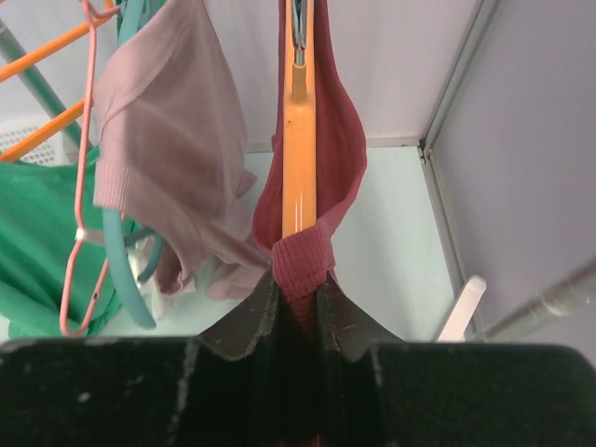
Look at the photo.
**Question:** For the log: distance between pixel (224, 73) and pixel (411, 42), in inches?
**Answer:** ~13.4 inches

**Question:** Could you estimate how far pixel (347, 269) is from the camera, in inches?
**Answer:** ~25.4 inches

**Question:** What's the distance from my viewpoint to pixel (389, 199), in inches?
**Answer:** ~28.1 inches

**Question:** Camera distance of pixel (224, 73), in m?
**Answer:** ~0.400 meters

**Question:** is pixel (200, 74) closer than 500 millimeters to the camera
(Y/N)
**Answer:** Y

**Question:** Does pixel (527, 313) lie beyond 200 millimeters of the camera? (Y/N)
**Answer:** Y

